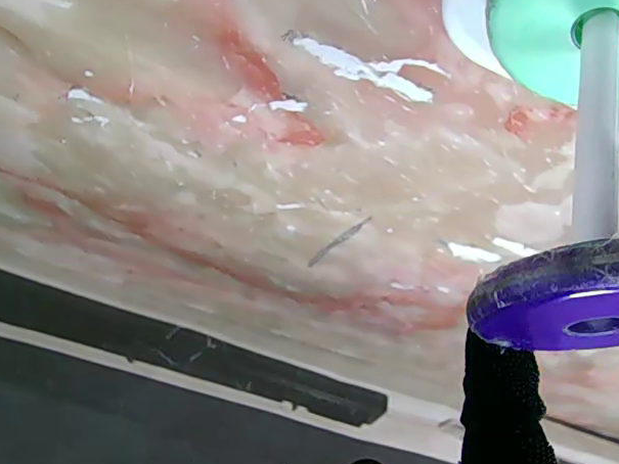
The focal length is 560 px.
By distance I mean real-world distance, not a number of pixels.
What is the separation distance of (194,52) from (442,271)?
0.209 m

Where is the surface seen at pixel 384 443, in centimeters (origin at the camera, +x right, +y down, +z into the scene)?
(8.5, 24.0, 60.9)

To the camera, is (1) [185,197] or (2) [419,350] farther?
(2) [419,350]

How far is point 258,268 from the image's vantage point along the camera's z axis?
1.445ft

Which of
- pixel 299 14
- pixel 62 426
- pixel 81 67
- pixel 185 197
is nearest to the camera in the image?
pixel 299 14

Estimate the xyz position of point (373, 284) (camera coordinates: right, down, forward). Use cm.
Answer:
(4.9, 4.0, 41.8)

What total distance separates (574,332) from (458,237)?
0.655 ft

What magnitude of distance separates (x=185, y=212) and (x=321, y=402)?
1.026ft

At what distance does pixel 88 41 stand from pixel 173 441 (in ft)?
1.264

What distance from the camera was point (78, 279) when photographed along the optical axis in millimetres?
550

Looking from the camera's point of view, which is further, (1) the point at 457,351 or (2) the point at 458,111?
(1) the point at 457,351

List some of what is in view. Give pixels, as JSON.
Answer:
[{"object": "purple ring", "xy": [581, 296]}, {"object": "green ring", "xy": [613, 2]}]

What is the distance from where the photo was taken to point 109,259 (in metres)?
0.501

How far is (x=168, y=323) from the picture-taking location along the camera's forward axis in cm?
57.0

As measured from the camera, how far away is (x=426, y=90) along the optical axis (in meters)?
0.217

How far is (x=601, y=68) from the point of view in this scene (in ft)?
0.446

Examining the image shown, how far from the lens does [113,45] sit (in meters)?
0.243

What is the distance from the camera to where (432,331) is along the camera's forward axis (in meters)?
0.486
